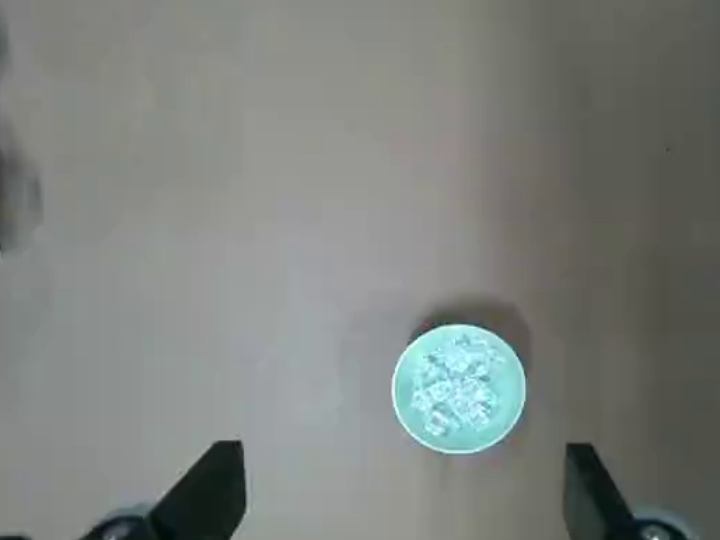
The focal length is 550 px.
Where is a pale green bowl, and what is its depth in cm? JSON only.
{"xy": [507, 378], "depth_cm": 57.1}
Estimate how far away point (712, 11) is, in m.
0.561
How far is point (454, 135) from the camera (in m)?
0.573
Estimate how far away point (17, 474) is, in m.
0.610
